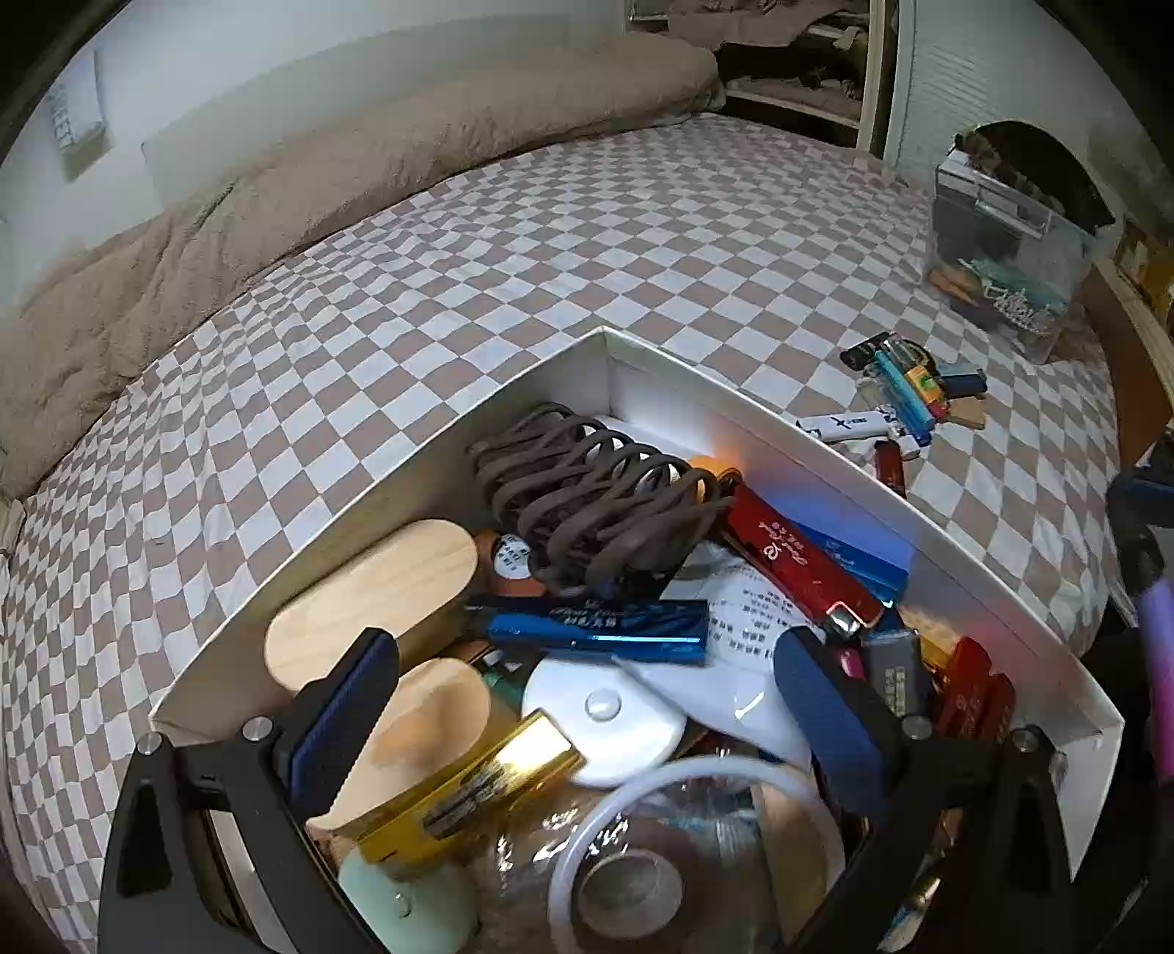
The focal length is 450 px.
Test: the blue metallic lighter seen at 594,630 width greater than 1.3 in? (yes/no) no
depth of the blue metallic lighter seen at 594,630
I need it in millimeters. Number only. 132
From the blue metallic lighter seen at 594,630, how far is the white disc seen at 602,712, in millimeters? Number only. 25
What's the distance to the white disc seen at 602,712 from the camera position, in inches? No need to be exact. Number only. 5
